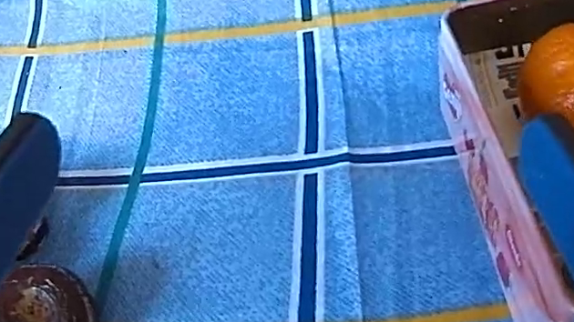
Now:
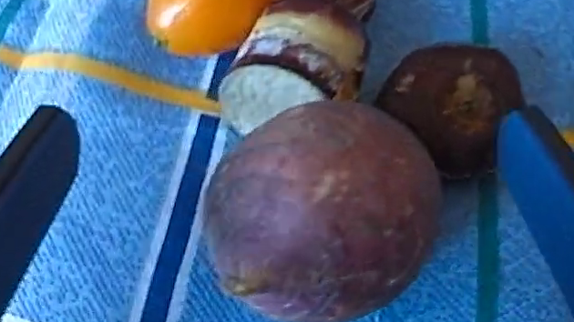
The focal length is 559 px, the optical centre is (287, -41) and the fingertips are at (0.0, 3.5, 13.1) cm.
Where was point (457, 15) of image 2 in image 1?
[102, 239]
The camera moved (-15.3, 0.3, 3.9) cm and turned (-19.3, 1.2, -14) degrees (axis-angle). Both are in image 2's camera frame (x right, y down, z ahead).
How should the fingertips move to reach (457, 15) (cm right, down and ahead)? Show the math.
Same point in image 1: (102, 239)
Lens distortion: too large to triangulate
Estimated depth: about 17.8 cm
Right of the camera: about 5.6 cm
Down from the camera: about 1.9 cm
From the fingertips = (right, down, depth) - fingertips = (5.6, 1.9, 17.8) - (0.0, 3.5, 13.1) = (5.6, -1.6, 4.7) cm
Would the fingertips close on that exact spot? no
